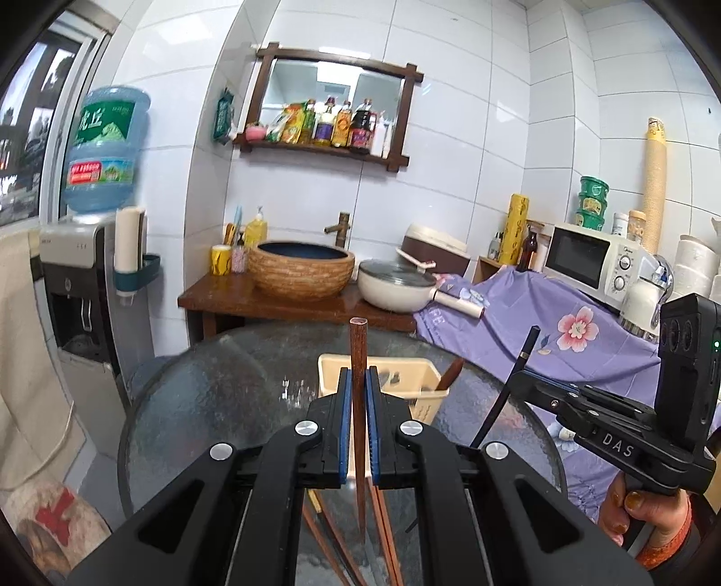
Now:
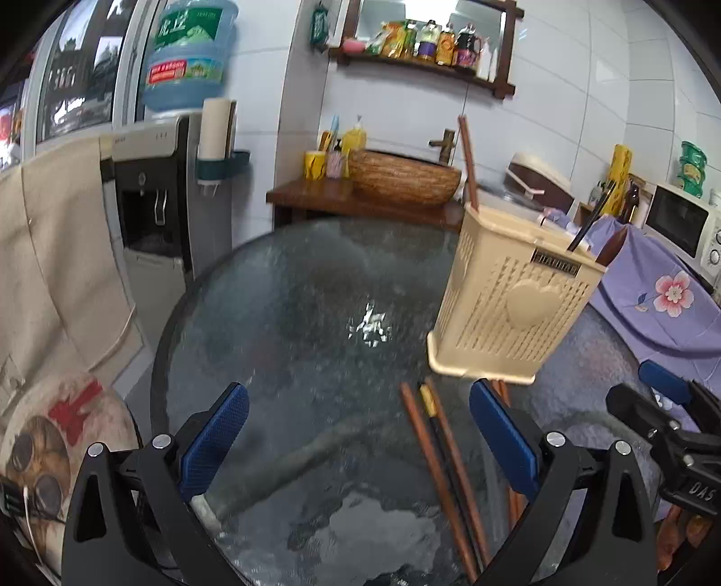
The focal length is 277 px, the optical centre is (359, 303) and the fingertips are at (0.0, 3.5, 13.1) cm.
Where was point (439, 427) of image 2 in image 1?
[324, 518]
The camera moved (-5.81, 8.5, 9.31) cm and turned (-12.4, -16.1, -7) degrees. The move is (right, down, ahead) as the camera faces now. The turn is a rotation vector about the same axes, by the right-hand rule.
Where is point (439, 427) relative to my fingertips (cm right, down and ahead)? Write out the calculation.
Match in image 1: (324, 518)
Lens distortion: too large to triangulate
Depth by eye ≈ 21.0 cm
Right of the camera ≈ 6.7 cm
Down from the camera ≈ 10.4 cm
From the fingertips = (right, down, depth) - fingertips = (6.7, 10.4, 21.0) - (0.0, 3.5, 13.1) = (6.7, 6.9, 7.9) cm
Would the fingertips close on that exact spot? no
